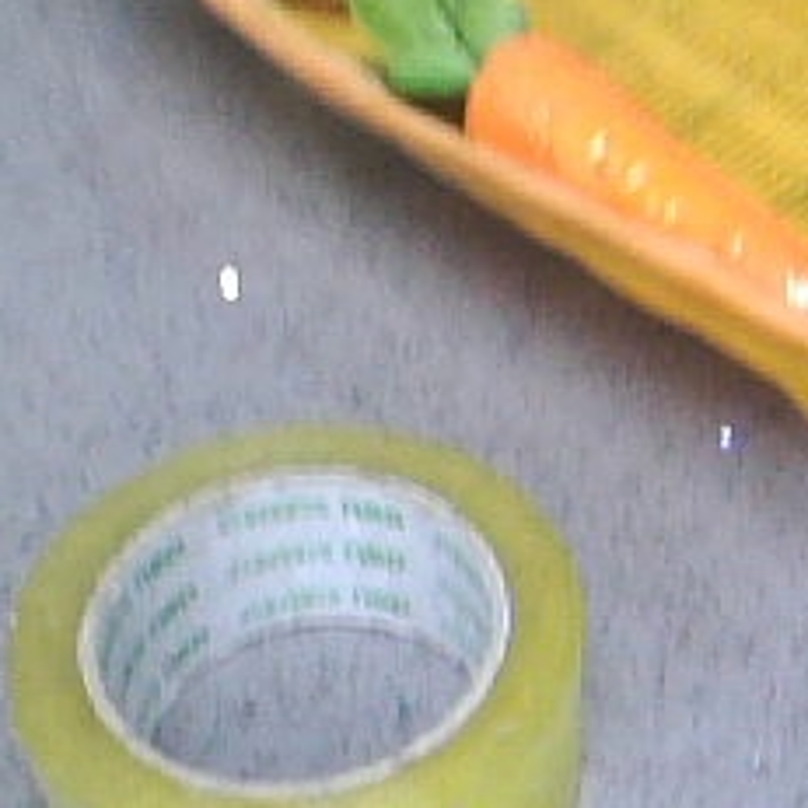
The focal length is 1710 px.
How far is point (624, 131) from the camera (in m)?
0.444
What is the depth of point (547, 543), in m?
0.348
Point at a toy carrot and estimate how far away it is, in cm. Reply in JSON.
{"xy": [456, 36], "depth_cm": 47.6}
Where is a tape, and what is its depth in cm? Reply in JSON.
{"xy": [253, 540], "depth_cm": 36.9}
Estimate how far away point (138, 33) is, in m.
0.539
